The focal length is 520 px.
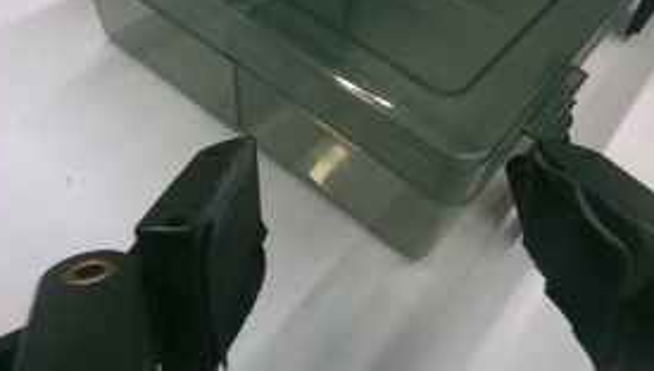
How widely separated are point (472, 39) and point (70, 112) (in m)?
0.12

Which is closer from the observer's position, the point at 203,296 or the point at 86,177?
the point at 203,296

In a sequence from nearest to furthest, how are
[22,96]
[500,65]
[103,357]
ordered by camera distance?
[103,357], [500,65], [22,96]

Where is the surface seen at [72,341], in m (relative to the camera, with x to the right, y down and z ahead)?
(-0.029, 0.018, 0.061)

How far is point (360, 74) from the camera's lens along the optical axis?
0.11 m

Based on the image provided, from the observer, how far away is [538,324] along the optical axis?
127mm

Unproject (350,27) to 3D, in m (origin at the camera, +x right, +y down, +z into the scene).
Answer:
(0.008, -0.049, 0.162)

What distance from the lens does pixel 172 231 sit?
73 mm

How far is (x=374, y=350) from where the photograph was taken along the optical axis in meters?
0.12

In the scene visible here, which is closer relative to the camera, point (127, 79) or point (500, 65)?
point (500, 65)

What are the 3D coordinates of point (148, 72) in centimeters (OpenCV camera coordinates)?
(-5.6, -3.6, 16.8)

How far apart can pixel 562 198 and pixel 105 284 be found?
0.07 m

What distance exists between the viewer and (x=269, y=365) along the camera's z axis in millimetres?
116

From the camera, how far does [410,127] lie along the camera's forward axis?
10.1 centimetres

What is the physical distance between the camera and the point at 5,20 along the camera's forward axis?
0.18m

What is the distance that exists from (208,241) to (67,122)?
10.0cm

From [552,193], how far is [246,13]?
76 millimetres

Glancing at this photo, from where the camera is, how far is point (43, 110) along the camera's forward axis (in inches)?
6.10

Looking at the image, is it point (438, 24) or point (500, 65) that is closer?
point (500, 65)

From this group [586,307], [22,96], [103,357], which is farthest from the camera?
[22,96]

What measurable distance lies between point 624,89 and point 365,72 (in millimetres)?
128

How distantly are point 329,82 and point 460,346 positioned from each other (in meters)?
0.07

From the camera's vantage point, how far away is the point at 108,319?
6.4 centimetres
